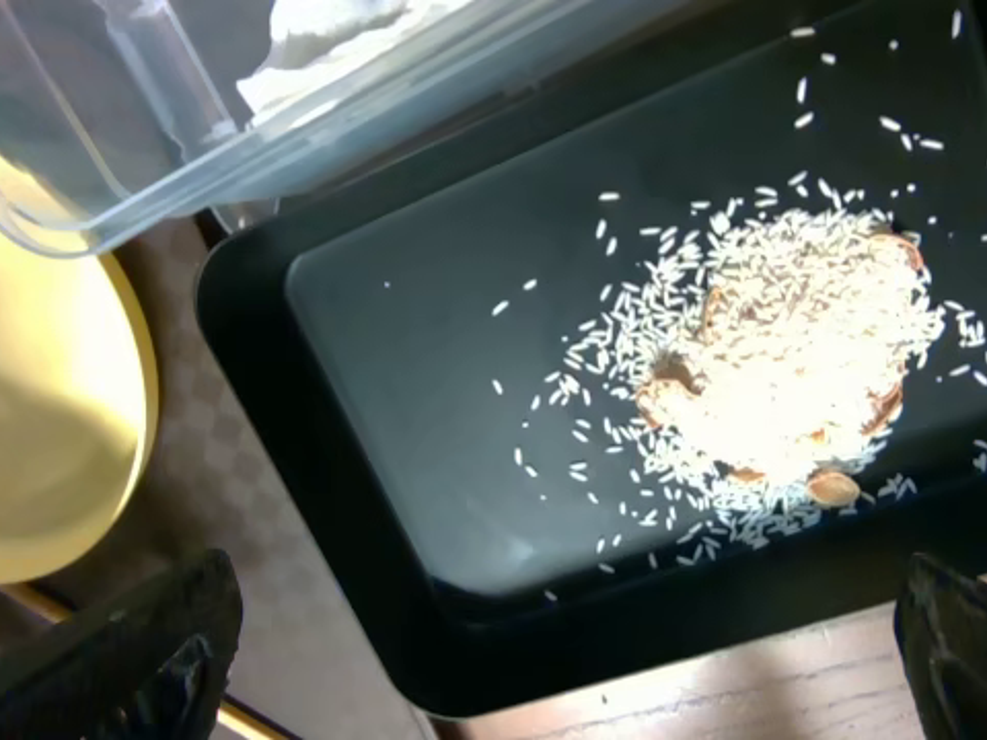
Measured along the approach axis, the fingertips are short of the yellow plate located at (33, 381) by 17 centimeters.
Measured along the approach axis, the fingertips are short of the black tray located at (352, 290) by 16 centimeters.
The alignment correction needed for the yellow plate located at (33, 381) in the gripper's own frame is 22 centimeters left and 5 centimeters down.
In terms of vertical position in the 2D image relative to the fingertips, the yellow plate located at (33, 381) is further up.
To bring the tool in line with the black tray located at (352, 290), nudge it left.
